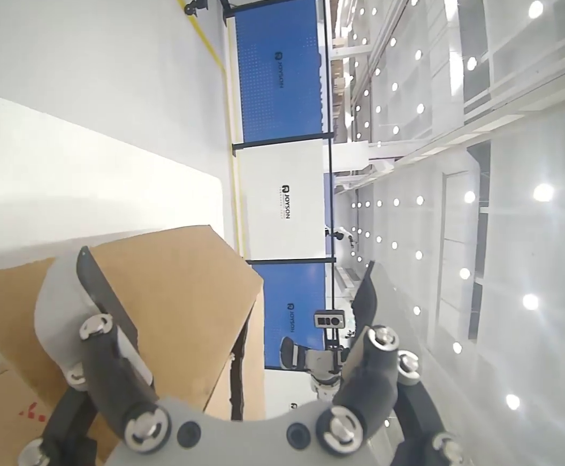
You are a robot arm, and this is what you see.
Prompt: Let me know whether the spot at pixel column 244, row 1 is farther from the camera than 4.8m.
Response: No.

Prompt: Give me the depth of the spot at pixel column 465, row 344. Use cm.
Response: Approximately 527.0cm.

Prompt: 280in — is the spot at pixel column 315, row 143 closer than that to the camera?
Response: Yes.

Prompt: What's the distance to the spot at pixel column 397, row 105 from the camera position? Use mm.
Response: Approximately 6745mm.

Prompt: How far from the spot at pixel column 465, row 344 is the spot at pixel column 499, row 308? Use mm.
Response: Approximately 1072mm.

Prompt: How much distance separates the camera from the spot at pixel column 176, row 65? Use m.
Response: Approximately 1.806m.

